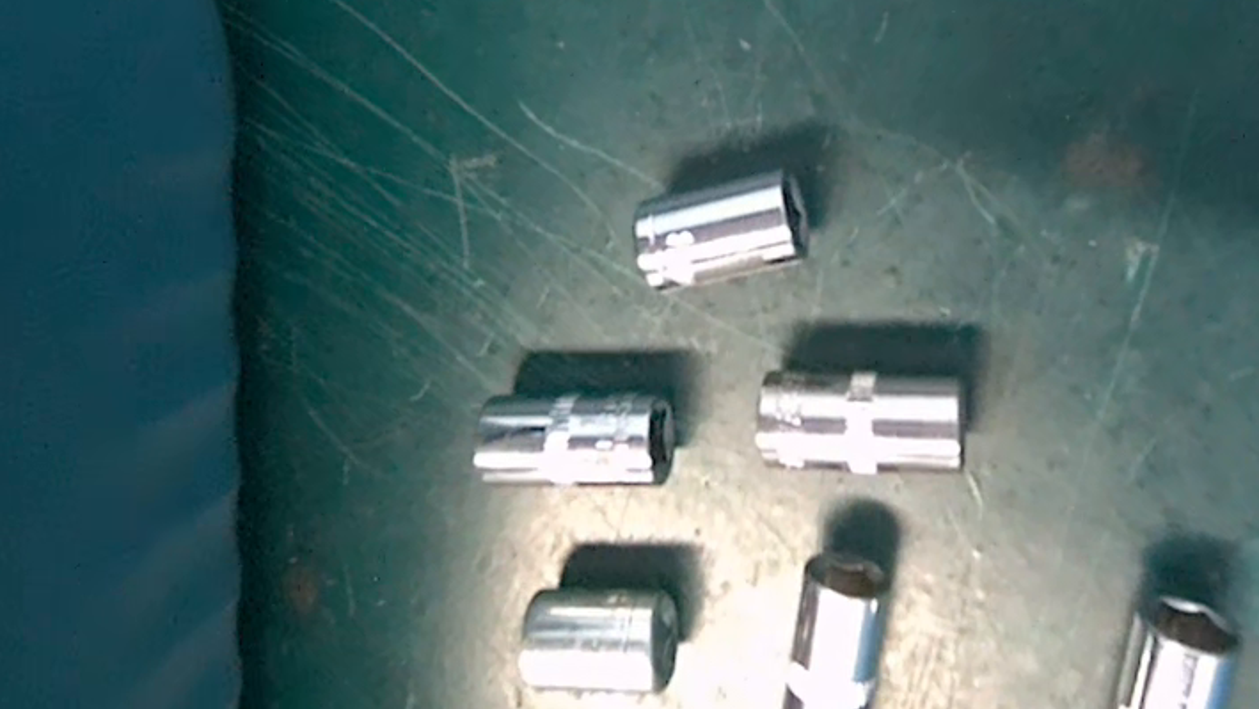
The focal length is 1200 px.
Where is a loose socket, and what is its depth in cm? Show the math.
Position in the image: (860, 423)
Edges: (759, 420), (965, 425)
Span in the image = √((965 − 759)² + (425 − 420)²) = 206 px
True span ≈ 2.6 cm
Depth = focal length × true span / span in the image = 1200 × 2.6 / 206 = 15.1 cm
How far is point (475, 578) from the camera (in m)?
0.178
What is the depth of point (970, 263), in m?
0.156
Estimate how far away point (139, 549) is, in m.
0.150
